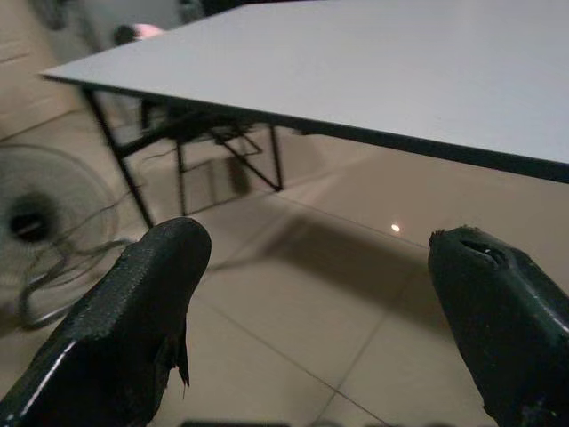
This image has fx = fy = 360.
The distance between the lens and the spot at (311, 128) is 36.9cm.
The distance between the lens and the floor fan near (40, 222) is 97.0cm.
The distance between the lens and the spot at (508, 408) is 6.8cm.
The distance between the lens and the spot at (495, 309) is 7.0cm.
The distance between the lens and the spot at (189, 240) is 8.6cm.
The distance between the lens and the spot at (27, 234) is 95.2cm.
